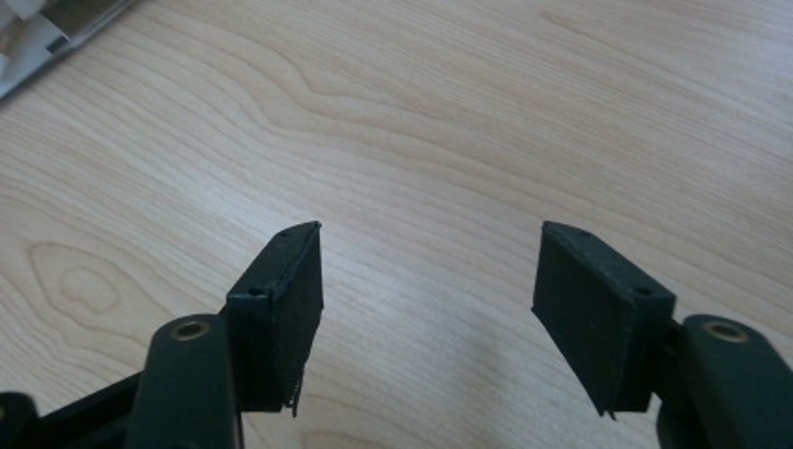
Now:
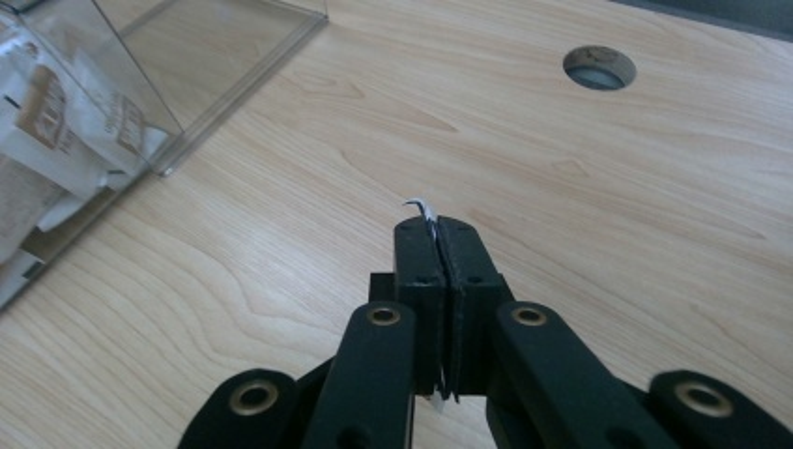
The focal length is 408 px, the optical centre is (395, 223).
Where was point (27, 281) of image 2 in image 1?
[51, 57]
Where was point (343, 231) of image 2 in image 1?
[407, 27]
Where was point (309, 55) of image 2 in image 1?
out of view
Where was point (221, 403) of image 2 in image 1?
on the gripper
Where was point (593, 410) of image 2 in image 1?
on the gripper
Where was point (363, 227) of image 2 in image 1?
[429, 24]
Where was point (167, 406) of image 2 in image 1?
[226, 173]
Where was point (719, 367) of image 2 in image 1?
out of view
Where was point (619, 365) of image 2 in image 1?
[711, 145]
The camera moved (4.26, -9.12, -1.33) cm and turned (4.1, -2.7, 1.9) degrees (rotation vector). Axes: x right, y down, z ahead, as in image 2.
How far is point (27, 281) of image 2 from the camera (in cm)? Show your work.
Same point in image 1: (51, 57)
Lens distortion: small
Without the rotation = (51, 57) rotated by (-4.1, 2.7, -1.9) degrees = (86, 106)
Parallax in y = 106 - 281 = -175 px
Pixels from centre = 106 - 223 = -117 px
Depth = (focal length * move down - pixels from centre * move ahead) / parallax = (408 * (-9.12) - (-117) * (-1.33)) / (-175) = (-3720.96 - 155.61) / (-175) = -3876.57 / (-175) = 22.2 cm
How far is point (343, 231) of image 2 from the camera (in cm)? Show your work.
Same point in image 1: (407, 27)
Lens distortion: small
Without the rotation = (407, 27) rotated by (-4.1, 2.7, -1.9) degrees = (420, 61)
Parallax in y = 61 - 231 = -170 px
Pixels from centre = 61 - 223 = -162 px
Depth = (focal length * move down - pixels from centre * move ahead) / parallax = (408 * (-9.12) - (-162) * (-1.33)) / (-170) = (-3720.96 - 215.46) / (-170) = -3936.42 / (-170) = 23.2 cm
